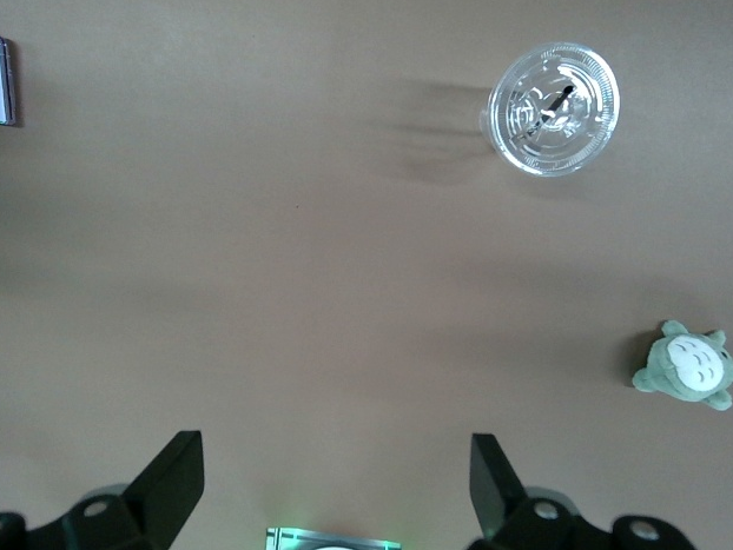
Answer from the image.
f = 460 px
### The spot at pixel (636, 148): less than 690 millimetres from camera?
yes

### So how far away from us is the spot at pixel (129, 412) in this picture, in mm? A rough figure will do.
594

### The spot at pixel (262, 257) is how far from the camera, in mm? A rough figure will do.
532

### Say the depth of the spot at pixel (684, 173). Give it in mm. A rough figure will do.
491

